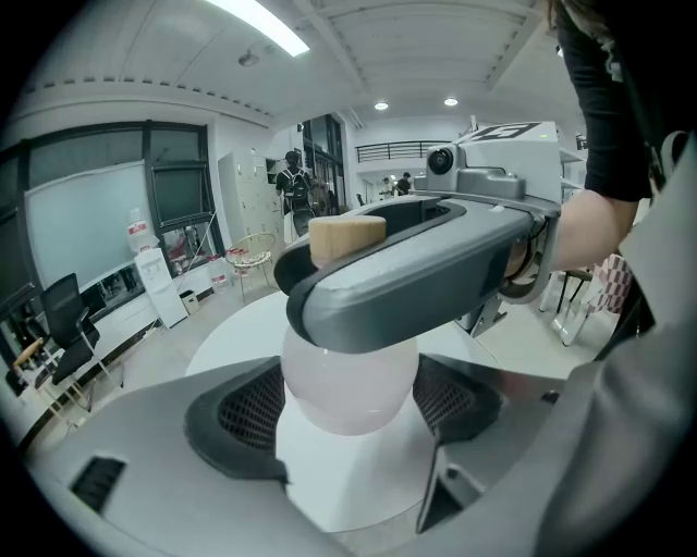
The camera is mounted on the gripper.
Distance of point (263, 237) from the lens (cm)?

The camera is separated from point (263, 237) by 223.9 cm.

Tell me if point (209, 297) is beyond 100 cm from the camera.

yep

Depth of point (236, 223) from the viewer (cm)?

From where the picture was taken, point (236, 223) is about 197.3 cm away.

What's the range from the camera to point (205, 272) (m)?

Point (205, 272) lies at roughly 1.806 m from the camera.

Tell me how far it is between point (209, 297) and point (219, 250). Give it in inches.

Measured in 3D, the distance from point (209, 297) to point (219, 250) is 34.2 in.

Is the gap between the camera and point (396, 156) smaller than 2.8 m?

nope

